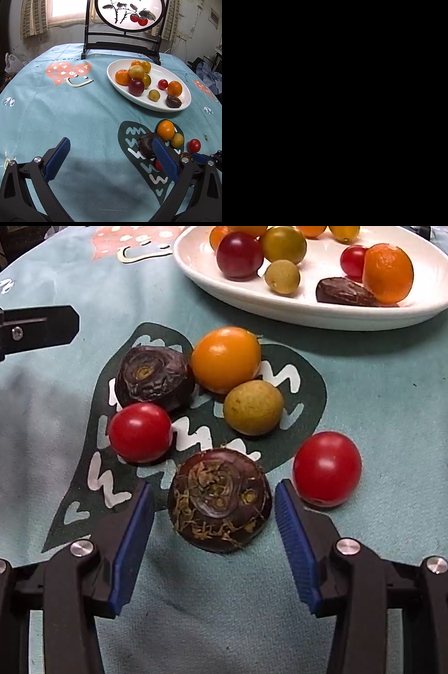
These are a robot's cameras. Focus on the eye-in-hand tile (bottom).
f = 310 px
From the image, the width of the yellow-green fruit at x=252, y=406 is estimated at 1 inch.
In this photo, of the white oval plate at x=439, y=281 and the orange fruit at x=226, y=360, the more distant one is the white oval plate.
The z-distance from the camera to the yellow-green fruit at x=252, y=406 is 5 inches.
